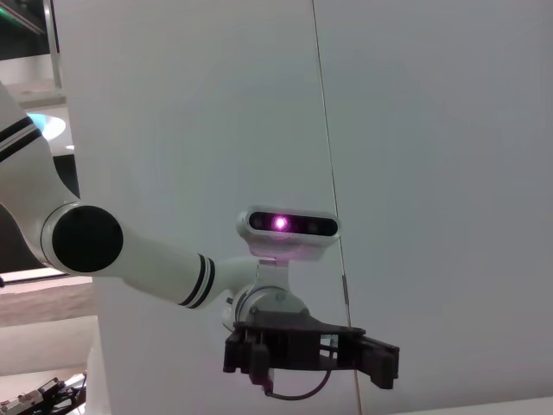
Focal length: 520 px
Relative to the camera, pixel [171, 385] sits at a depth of 78.7 centimeters.
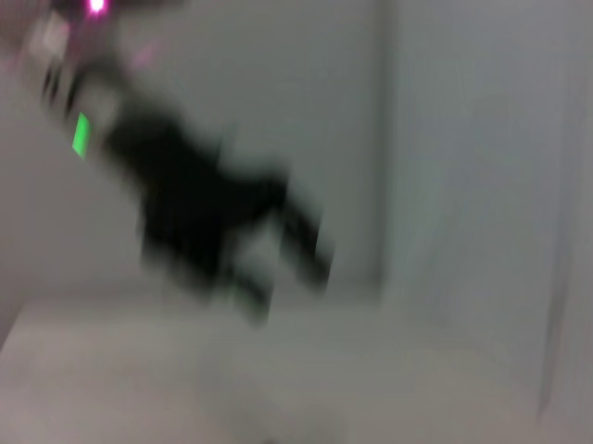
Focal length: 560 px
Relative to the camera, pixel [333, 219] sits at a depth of 95.9 centimeters.
